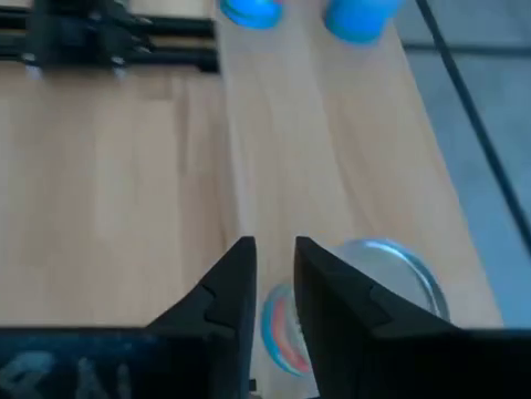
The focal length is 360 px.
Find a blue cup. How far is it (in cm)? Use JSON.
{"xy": [356, 18], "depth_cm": 34.5}
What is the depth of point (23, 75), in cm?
45.9
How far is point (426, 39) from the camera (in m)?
1.875
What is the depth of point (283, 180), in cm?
28.9
